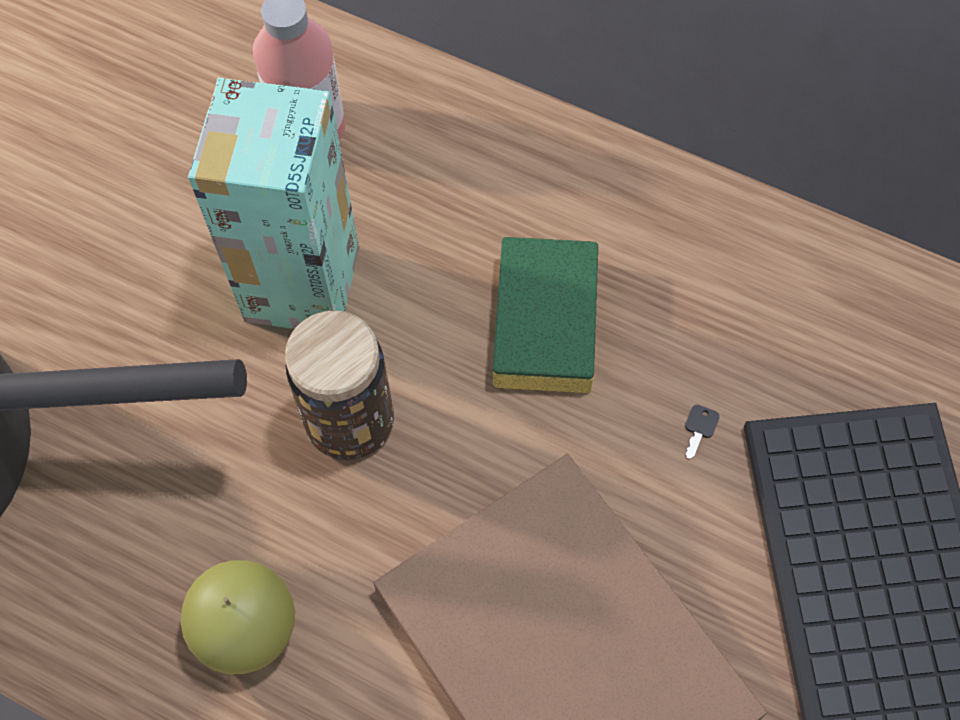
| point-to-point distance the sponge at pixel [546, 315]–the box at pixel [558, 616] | 21 cm |
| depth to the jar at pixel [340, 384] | 78 cm |
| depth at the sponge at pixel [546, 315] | 89 cm |
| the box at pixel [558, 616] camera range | 81 cm |
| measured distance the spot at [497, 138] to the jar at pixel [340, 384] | 29 cm |
